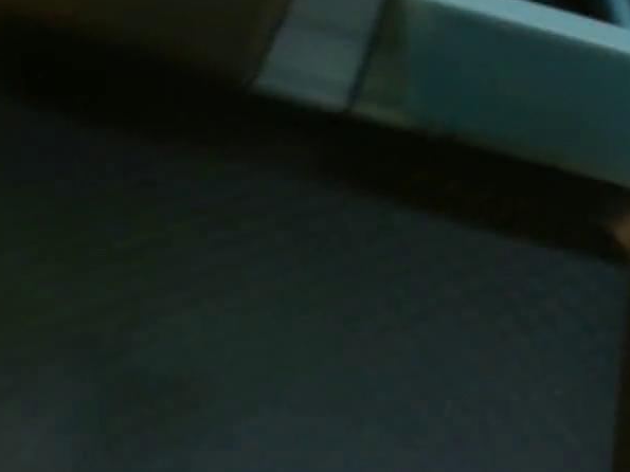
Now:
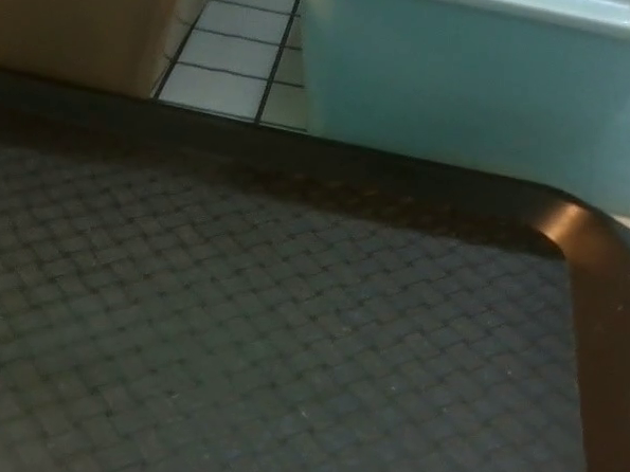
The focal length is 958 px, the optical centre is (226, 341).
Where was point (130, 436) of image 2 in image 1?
[221, 450]
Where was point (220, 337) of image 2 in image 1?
[301, 350]
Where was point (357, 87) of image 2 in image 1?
[445, 90]
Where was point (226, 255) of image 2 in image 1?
[311, 260]
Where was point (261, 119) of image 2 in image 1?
[354, 92]
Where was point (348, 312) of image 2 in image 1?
[417, 325]
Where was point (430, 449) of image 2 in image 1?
[474, 470]
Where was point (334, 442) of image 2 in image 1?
[391, 461]
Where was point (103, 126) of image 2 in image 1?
[205, 110]
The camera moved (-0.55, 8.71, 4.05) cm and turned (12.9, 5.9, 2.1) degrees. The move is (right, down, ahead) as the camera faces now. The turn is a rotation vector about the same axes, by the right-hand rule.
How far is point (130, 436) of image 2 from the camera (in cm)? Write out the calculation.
Same point in image 1: (221, 450)
Lens distortion: small
Without the rotation = (221, 450) rotated by (-12.9, -5.9, -2.1) degrees = (127, 682)
Disparity in y = 682 - 436 = 246 px
Pixels from centre = 682 - 341 = 341 px
Depth = (focal length * move down - pixels from centre * move ahead) / disparity = (958 * 8.71 - 341 * 4.05) / 246 = (8344.18 - 1381.05) / 246 = 6963.13 / 246 = 28.3 cm
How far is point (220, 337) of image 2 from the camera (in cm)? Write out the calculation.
Same point in image 1: (301, 350)
Lens distortion: small
Without the rotation = (301, 350) rotated by (-12.9, -5.9, -2.1) degrees = (207, 569)
Disparity in y = 569 - 337 = 232 px
Pixels from centre = 569 - 341 = 228 px
Depth = (focal length * move down - pixels from centre * move ahead) / disparity = (958 * 8.71 - 228 * 4.05) / 232 = (8344.18 - 923.4) / 232 = 7420.78 / 232 = 32.0 cm
